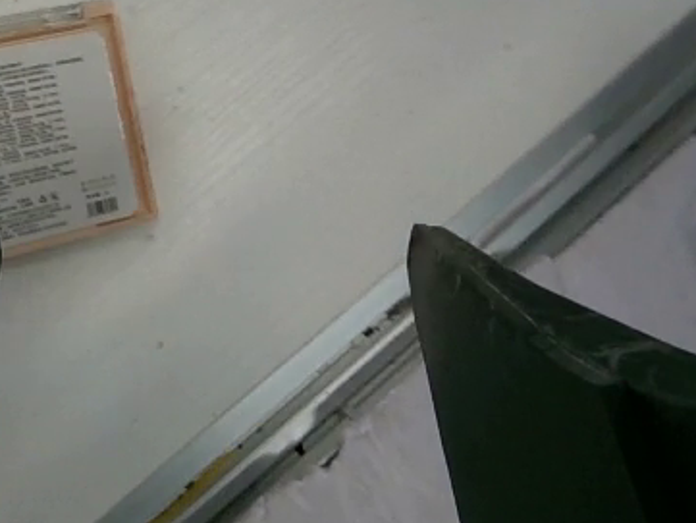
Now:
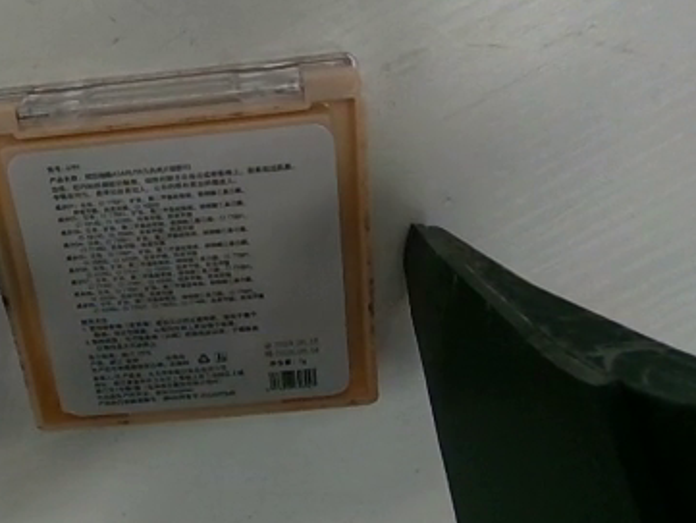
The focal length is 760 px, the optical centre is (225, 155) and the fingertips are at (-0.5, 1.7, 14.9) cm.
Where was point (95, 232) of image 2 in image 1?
out of view
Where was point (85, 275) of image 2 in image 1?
out of view
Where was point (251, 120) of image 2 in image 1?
[55, 32]
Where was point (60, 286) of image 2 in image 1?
out of view
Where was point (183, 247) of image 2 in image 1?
[21, 118]
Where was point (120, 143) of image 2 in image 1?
out of view
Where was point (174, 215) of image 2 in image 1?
[14, 96]
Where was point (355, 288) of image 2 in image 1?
[132, 136]
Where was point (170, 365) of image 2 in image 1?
[21, 207]
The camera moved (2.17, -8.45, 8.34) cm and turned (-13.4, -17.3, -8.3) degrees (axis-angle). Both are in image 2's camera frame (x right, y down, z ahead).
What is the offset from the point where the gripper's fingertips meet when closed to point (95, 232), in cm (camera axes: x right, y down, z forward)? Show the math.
Same point in image 1: out of view, so can't triangulate
Depth ≈ 14.0 cm
Right of the camera = (x − centre x) × depth ÷ focal length = (95 − 225) × 14.0 ÷ 760 = -2.4 cm
Down from the camera = (y − centre y) × depth ÷ focal length = (232 − 155) × 14.0 ÷ 760 = 1.4 cm
Offset = (right, down, depth) − fingertips = (-2.4, 1.4, 14.0) − (-0.5, 1.7, 14.9) = (-1.9, -0.3, -0.9) cm
If I closed now, would that point be between the fingertips? yes
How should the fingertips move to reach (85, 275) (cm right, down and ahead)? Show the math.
Same point in image 1: out of view, so can't triangulate
Depth ≈ 14.3 cm
Right of the camera = (x − centre x) × depth ÷ focal length = (85 − 225) × 14.3 ÷ 760 = -2.6 cm
Down from the camera = (y − centre y) × depth ÷ focal length = (275 − 155) × 14.3 ÷ 760 = 2.3 cm
Offset = (right, down, depth) − fingertips = (-2.6, 2.3, 14.3) − (-0.5, 1.7, 14.9) = (-2.1, 0.6, -0.6) cm
If I closed now, would that point be between the fingertips? maybe
